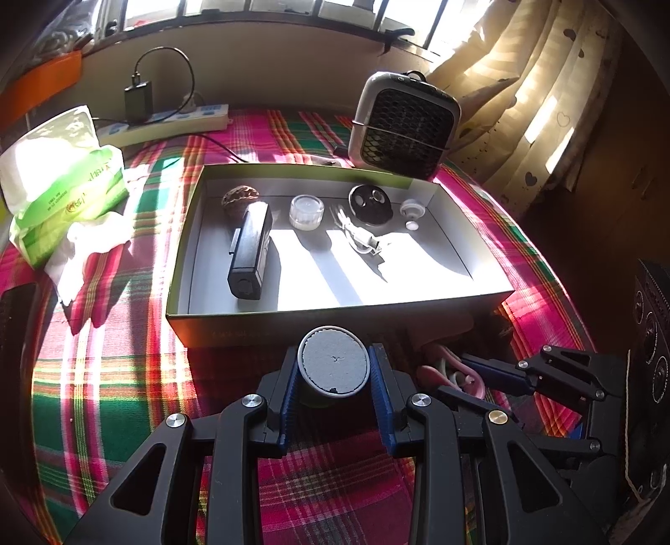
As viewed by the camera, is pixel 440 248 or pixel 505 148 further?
pixel 505 148

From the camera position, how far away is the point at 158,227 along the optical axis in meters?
0.174

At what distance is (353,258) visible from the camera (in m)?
0.198

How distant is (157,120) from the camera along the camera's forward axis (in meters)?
0.263

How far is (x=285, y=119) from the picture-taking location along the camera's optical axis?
0.378 metres

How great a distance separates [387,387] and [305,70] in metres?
0.576

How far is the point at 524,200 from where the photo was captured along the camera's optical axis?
26.92 inches

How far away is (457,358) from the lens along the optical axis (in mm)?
142

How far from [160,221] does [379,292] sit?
0.622 feet

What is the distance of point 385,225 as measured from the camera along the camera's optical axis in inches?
9.24

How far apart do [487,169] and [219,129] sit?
690 millimetres

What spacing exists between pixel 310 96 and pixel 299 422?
22.86 inches

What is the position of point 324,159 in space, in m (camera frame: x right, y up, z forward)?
(-0.012, 0.158, 0.297)

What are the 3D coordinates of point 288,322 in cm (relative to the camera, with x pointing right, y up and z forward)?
(-2.2, -1.8, 12.4)

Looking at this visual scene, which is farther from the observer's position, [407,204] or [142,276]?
[407,204]

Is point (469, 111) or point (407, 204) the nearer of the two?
point (407, 204)

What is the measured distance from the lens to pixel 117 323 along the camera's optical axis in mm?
121
